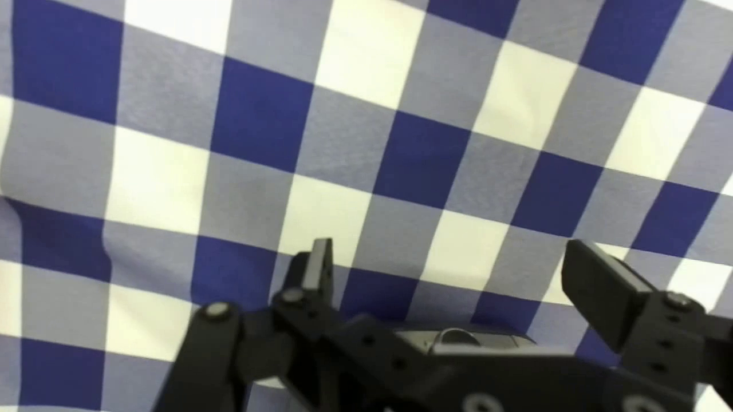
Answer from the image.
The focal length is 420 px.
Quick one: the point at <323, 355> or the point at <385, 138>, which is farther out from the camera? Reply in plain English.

Probably the point at <385, 138>.

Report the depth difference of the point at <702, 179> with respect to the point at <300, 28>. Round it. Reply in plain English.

About 5 cm further away.

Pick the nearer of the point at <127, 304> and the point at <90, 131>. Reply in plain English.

The point at <90, 131>.

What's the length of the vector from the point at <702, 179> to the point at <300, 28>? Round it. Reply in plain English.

It's about 23 cm.

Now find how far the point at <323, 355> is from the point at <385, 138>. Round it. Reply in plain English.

I'd say 12 cm.

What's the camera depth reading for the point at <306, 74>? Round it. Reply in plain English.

Maybe 18 cm.

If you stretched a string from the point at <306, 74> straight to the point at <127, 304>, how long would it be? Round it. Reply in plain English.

About 15 cm.

